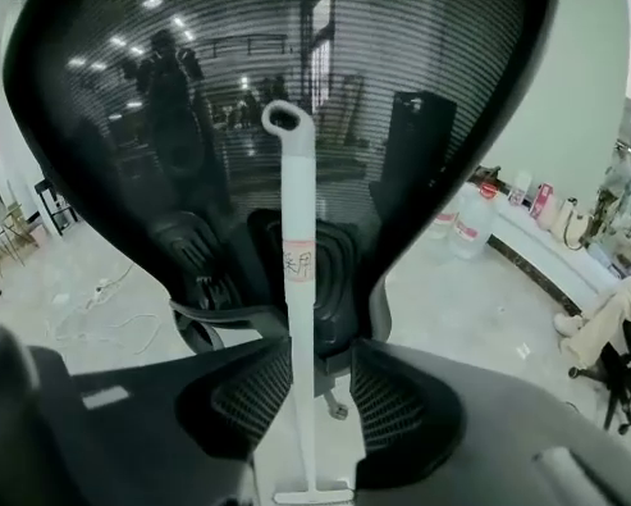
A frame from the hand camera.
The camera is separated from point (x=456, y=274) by 1.147 m.
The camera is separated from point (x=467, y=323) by 0.886 m.
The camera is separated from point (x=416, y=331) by 0.888 m.
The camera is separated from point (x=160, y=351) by 0.774 m.
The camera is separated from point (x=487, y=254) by 1.299 m.
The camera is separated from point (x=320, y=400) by 0.674 m.
